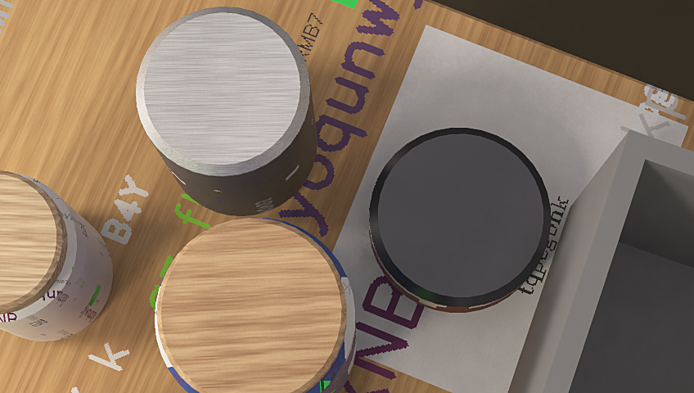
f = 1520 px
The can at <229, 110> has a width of 0.07 m.
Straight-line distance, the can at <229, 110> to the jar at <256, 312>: 0.09 m.
